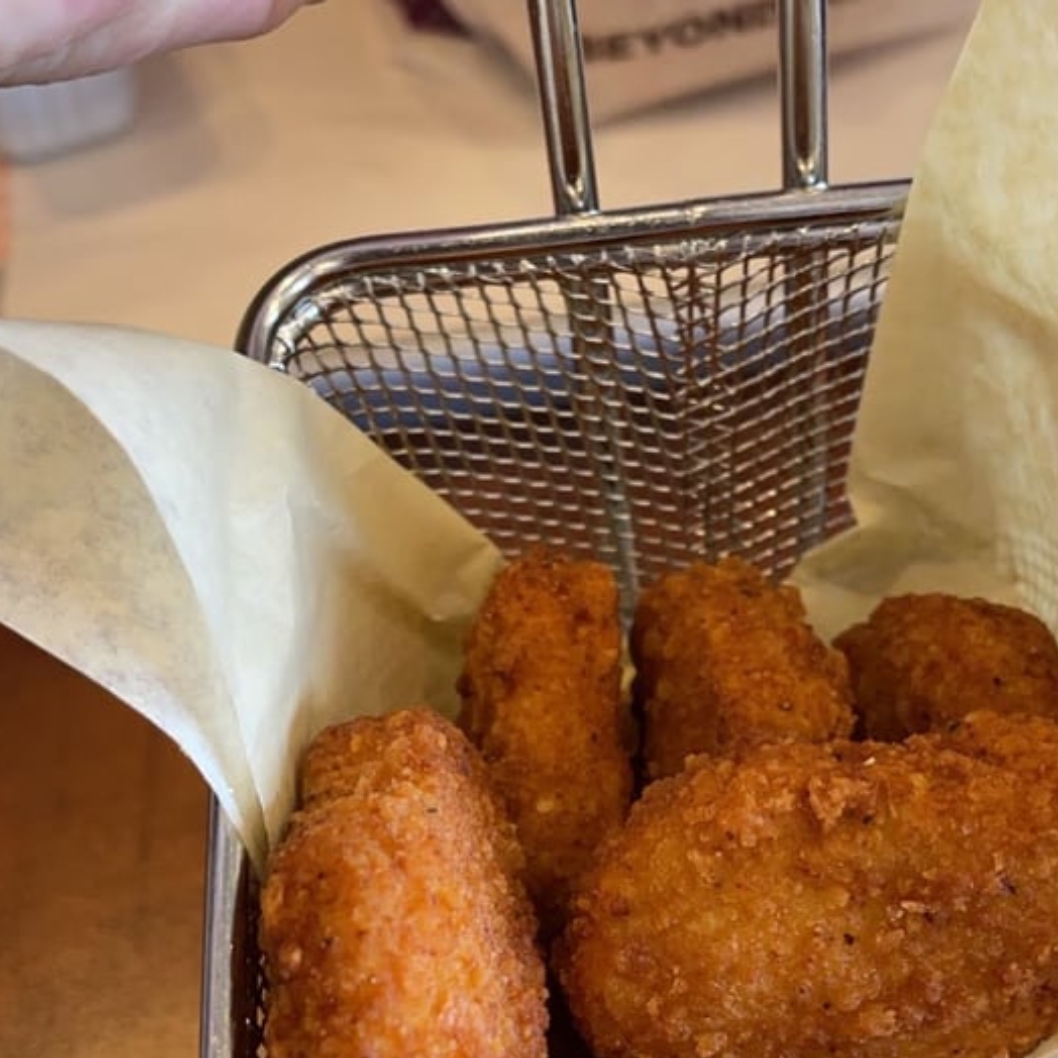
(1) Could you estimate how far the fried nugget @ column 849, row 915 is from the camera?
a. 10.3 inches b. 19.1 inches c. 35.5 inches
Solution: a
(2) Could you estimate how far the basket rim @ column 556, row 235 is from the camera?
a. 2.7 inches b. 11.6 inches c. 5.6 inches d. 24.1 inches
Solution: b
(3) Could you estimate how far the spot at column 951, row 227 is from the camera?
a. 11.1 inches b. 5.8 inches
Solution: a
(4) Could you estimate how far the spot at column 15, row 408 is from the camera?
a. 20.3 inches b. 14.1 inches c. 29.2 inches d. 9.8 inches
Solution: d
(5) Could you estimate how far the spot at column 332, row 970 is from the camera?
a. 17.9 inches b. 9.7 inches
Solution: b
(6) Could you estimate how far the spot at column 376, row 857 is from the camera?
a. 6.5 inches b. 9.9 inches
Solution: b
